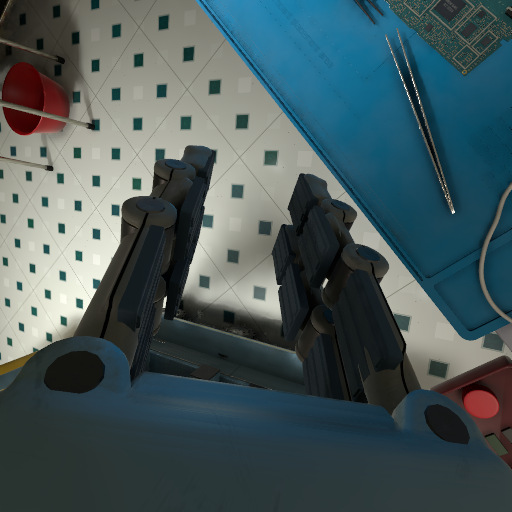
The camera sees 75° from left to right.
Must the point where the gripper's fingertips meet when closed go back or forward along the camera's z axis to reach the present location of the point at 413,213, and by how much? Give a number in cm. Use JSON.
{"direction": "forward", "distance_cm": 14.3}

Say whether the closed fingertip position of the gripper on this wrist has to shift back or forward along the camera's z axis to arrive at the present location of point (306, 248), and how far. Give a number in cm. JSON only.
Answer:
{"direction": "back", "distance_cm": 2.2}

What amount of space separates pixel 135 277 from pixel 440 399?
2.55 inches

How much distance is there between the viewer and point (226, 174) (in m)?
1.15

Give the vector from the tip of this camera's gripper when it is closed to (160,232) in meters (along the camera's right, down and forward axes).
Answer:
(-0.020, 0.007, -0.063)

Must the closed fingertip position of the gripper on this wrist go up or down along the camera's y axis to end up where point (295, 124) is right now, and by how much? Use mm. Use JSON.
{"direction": "up", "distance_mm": 115}

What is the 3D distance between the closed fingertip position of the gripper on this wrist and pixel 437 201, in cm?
21.0

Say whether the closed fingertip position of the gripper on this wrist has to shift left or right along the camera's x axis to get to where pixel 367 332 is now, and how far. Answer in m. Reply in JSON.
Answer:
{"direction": "right", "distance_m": 0.032}

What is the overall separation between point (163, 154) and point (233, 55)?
0.42 meters

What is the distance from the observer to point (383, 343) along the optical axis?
0.243ft

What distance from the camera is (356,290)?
92 millimetres

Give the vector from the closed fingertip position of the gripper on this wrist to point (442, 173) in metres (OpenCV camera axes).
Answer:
(0.157, -0.054, 0.122)

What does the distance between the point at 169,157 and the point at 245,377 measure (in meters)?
0.83

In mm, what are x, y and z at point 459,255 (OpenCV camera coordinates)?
(172, 0, 280)

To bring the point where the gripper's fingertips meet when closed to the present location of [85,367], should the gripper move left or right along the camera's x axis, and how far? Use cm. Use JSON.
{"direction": "left", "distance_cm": 2.1}

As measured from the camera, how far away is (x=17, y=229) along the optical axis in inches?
66.39

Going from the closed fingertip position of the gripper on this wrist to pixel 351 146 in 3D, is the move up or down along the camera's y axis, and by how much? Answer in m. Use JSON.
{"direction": "up", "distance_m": 0.088}

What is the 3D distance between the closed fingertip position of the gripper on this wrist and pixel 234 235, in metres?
1.02

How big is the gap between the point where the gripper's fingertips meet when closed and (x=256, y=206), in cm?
98.0

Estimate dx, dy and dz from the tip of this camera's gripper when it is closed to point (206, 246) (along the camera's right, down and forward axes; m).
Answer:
(-0.178, -0.022, 1.072)
